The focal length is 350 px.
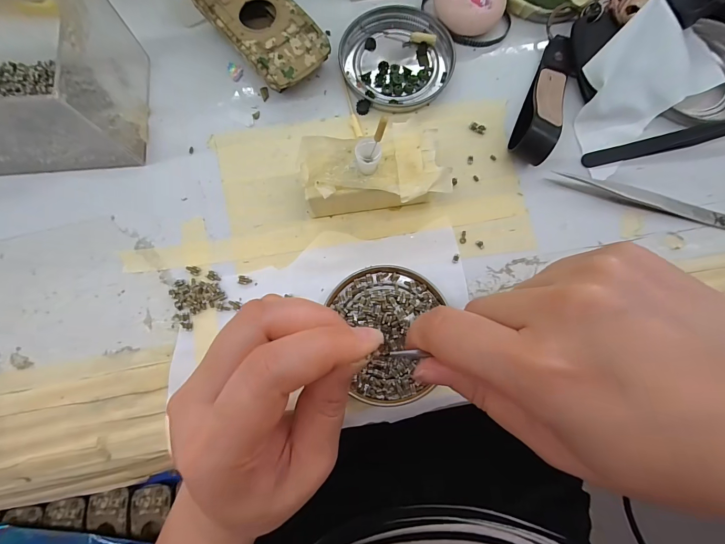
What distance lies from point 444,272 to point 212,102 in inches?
7.89

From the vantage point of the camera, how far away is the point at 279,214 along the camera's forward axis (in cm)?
23.1

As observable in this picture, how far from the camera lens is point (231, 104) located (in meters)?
0.245

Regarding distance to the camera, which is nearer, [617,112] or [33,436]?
[33,436]

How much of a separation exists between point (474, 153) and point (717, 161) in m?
0.166

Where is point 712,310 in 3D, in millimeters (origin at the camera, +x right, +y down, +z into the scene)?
(111, 12, 109)

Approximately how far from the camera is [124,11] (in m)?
0.261

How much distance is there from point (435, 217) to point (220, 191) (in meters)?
0.145

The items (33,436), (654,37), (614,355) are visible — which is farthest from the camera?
(654,37)

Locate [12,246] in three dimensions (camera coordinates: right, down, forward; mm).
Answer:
(-229, -17, 231)

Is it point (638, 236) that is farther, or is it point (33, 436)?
point (638, 236)

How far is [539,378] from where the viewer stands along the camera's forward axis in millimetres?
100

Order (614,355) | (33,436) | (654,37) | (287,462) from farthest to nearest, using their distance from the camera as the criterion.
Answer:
(654,37), (33,436), (287,462), (614,355)

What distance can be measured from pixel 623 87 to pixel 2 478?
45.0 centimetres

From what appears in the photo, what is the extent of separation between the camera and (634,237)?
8.89 inches

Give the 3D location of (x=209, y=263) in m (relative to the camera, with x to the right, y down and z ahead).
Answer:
(-0.098, -0.006, 0.225)

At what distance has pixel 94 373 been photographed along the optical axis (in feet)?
0.689

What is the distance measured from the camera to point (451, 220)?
22.8 centimetres

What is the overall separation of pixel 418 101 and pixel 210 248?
174mm

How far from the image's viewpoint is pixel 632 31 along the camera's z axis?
0.219 meters

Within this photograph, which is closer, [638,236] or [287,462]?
[287,462]

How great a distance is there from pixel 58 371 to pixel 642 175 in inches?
15.44

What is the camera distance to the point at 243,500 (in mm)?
124
